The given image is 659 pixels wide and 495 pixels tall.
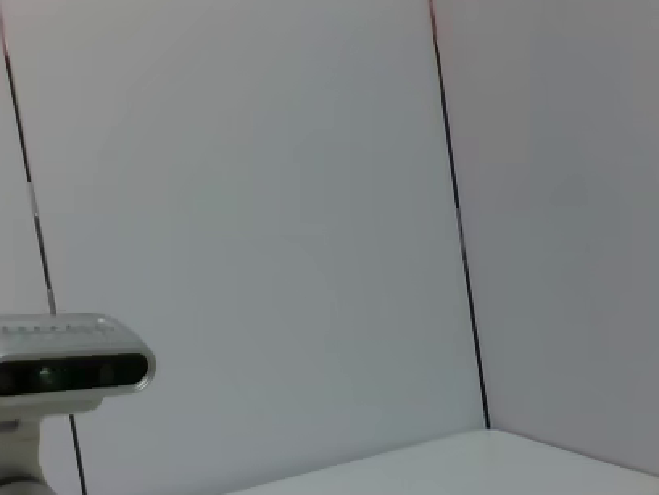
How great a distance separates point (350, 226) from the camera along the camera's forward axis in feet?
3.11

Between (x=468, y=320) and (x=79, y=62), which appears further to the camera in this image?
(x=468, y=320)

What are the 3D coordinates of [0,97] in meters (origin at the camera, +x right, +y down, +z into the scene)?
(-0.280, -0.127, 0.844)

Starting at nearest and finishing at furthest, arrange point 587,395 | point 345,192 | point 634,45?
1. point 634,45
2. point 587,395
3. point 345,192

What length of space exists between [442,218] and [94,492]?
42.2 centimetres

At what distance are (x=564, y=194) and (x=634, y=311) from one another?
0.389 feet

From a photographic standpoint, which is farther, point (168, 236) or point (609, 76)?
point (168, 236)

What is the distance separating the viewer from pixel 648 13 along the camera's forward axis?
699 millimetres

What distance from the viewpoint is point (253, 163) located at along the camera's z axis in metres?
0.92

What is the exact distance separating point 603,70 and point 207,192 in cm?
36.4

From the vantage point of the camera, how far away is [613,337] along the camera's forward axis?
790mm

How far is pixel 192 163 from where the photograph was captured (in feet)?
2.94

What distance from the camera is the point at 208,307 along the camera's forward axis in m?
0.90

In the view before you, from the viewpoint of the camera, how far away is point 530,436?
3.046 feet

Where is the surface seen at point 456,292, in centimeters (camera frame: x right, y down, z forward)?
(12.9, 4.6, 98.4)

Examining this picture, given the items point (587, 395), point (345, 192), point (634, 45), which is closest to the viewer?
point (634, 45)

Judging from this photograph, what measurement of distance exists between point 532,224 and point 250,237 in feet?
0.85

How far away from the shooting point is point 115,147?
87.4 cm

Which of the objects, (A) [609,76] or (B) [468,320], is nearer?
(A) [609,76]

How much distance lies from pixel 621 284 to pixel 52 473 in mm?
510

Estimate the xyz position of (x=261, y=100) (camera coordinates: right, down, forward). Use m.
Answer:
(-0.063, -0.137, 0.918)

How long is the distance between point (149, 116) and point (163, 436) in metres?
0.29

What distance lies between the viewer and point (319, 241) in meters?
0.94
